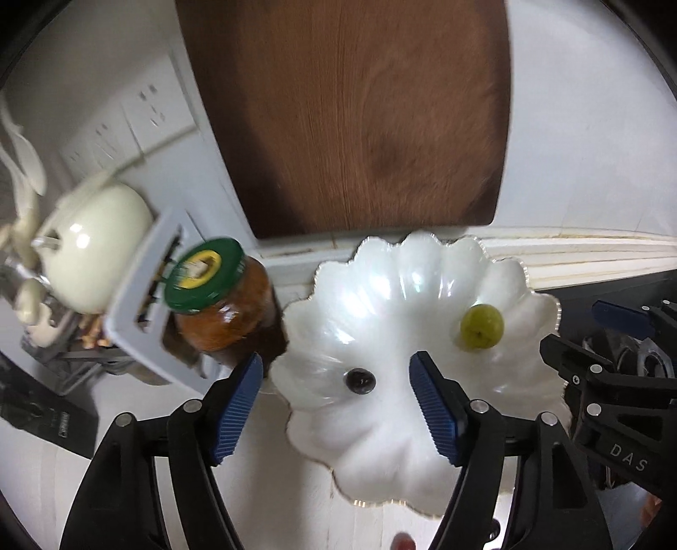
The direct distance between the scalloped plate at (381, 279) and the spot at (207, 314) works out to 193 mm.
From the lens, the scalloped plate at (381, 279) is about 300 mm away.
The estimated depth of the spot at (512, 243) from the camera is 290 mm.
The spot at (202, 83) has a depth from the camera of 149 mm.
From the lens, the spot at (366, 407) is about 234 mm away.
